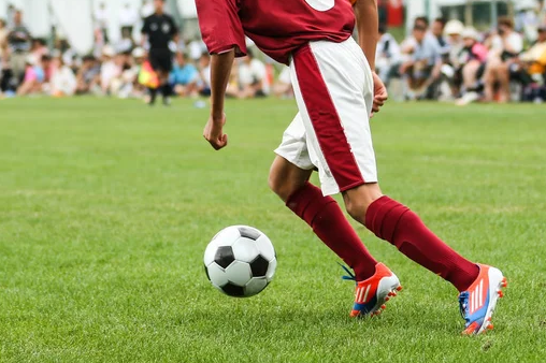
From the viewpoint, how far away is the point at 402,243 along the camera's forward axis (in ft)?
13.7

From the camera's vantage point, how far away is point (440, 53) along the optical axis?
2351cm

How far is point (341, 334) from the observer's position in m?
4.23

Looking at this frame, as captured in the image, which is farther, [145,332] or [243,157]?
[243,157]

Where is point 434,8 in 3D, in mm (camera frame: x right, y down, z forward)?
(4799, -5150, 32075)

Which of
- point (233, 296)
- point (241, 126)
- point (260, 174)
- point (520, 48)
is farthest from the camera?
point (520, 48)

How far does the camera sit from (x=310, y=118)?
423cm

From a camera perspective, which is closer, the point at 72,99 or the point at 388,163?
the point at 388,163

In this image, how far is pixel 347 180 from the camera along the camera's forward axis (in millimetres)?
4140

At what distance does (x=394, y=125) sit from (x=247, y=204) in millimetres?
8714

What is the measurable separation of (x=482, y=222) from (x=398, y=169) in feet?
11.6

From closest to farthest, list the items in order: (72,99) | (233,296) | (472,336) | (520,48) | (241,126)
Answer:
(472,336)
(233,296)
(241,126)
(520,48)
(72,99)

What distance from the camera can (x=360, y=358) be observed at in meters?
3.81

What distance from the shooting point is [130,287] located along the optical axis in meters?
5.38

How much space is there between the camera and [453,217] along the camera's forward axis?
7635 mm

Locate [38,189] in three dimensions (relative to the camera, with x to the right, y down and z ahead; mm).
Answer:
(-2118, 73, 9704)

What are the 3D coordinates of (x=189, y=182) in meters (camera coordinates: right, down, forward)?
(-0.78, 0.01, 10.11)

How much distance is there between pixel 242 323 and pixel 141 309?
1.86ft

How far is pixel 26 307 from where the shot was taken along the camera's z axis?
490cm

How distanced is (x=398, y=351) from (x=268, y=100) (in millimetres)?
22459

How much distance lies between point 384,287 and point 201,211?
3.76 m

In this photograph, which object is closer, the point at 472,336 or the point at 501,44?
the point at 472,336

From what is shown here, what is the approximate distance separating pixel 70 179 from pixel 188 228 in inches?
130
